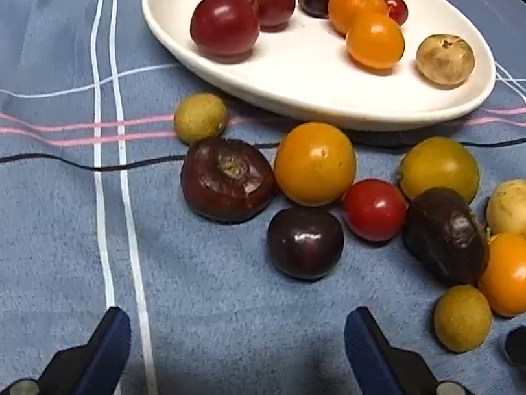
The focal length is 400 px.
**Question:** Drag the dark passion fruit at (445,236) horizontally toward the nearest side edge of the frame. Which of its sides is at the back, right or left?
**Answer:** left

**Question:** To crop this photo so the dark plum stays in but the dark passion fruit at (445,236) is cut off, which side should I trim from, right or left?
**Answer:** right

